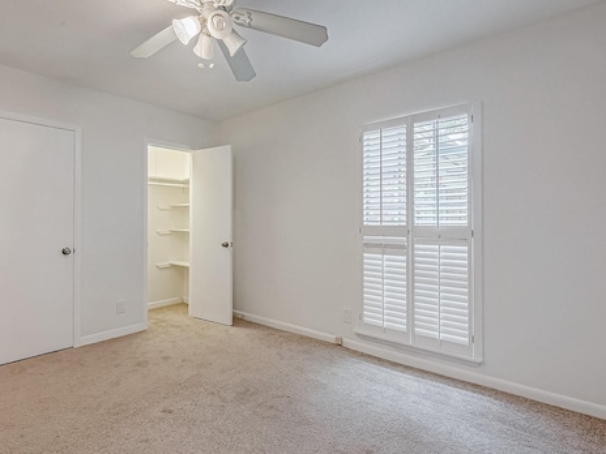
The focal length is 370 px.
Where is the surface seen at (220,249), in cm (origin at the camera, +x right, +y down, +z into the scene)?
(-98, 26, 420)

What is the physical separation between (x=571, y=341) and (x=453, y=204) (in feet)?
3.63

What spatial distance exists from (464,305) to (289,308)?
1.78 meters

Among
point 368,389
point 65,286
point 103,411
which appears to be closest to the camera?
point 103,411

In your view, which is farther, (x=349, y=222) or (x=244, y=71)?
(x=349, y=222)

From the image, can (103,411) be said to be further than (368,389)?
No

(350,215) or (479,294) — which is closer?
(479,294)

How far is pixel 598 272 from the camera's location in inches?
94.1

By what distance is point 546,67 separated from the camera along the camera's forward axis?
2516 millimetres

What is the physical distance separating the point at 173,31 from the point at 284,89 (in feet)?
5.82

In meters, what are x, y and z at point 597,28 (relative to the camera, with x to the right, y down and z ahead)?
(1.77, -1.21, 2.36)

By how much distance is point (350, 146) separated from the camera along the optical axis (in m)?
3.44

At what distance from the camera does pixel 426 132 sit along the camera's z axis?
9.72 feet

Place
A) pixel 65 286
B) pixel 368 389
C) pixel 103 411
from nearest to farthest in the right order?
1. pixel 103 411
2. pixel 368 389
3. pixel 65 286

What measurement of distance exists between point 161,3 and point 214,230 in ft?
8.50

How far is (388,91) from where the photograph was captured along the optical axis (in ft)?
10.5

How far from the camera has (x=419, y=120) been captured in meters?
3.00

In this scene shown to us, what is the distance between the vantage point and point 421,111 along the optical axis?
3009mm

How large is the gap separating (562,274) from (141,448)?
106 inches

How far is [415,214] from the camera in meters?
3.03

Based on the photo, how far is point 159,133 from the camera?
4.01 meters

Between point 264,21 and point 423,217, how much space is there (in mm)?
1890

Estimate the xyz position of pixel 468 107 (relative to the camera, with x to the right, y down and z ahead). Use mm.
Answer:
(1201, -886, 2798)
